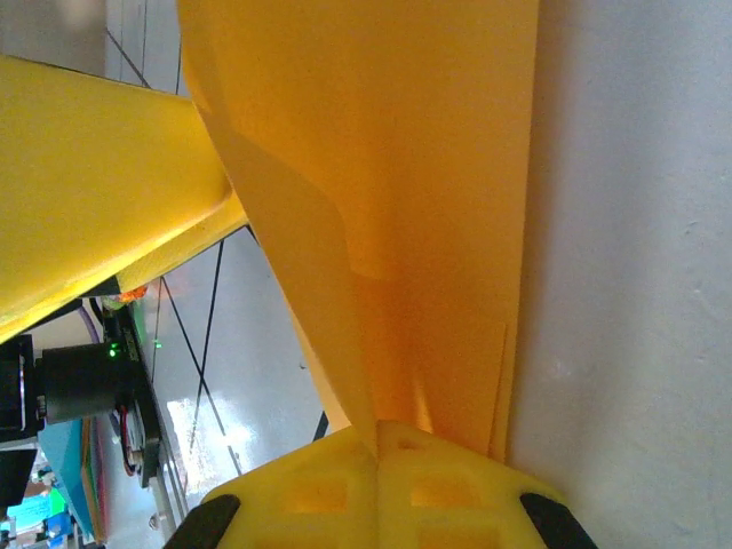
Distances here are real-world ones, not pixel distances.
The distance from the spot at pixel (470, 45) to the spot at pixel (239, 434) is 171 millimeters.
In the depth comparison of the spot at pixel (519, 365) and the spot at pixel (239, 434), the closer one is the spot at pixel (519, 365).
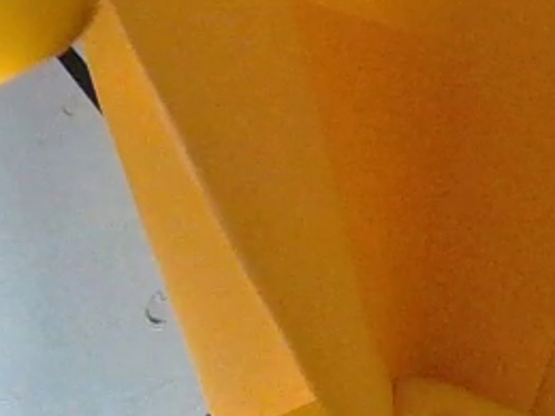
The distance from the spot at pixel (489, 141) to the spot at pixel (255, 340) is 41 millimeters.
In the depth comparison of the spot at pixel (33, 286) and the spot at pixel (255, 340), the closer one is the spot at pixel (255, 340).
